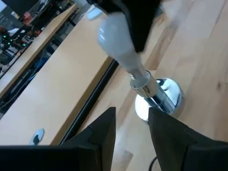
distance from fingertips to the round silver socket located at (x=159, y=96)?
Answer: About 0.175 m
